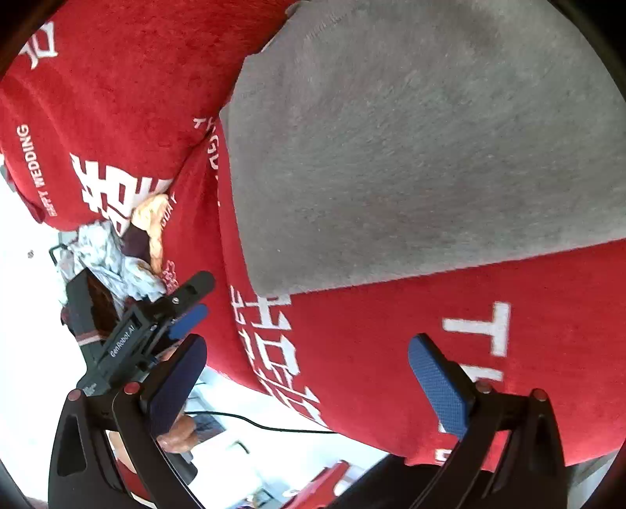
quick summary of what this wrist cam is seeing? A grey cloth lies on red fabric printed with white characters, with black gripper jaws in the foreground and another black gripper near a person's hand at the left.
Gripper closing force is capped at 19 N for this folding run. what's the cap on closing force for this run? It's capped at 19 N.
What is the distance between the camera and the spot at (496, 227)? around 3.6 inches
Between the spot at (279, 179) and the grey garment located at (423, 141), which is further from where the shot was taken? the spot at (279, 179)
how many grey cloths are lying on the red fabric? Just one.
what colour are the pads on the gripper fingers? The pads are blue.
